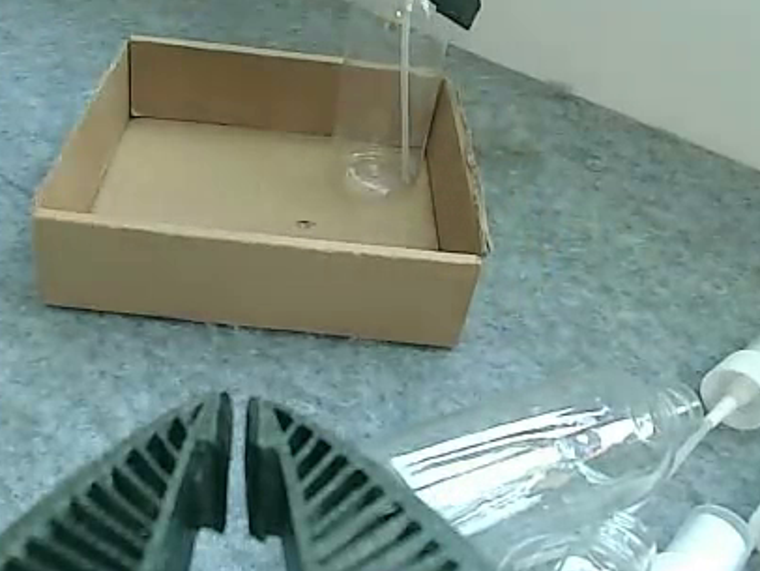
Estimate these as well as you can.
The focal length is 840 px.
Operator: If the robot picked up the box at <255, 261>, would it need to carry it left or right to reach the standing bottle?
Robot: Right.
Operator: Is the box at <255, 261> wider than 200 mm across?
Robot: No.
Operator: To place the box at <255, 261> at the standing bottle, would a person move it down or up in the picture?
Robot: Up.
